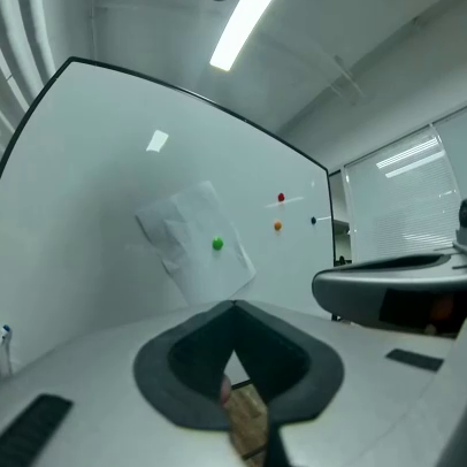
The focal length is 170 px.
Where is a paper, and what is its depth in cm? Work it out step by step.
Location: (196, 242)
Edge pixels: (162, 264), (233, 228)
Span in pixels = √((233 − 162)² + (264 − 228)²) = 80 px
Real span ≈ 20.5 cm
Depth = focal length × real span ÷ span in pixels = 170 × 20.5 ÷ 80 = 43.6 cm
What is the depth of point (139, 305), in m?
0.318
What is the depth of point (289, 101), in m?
2.139
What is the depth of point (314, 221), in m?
0.705
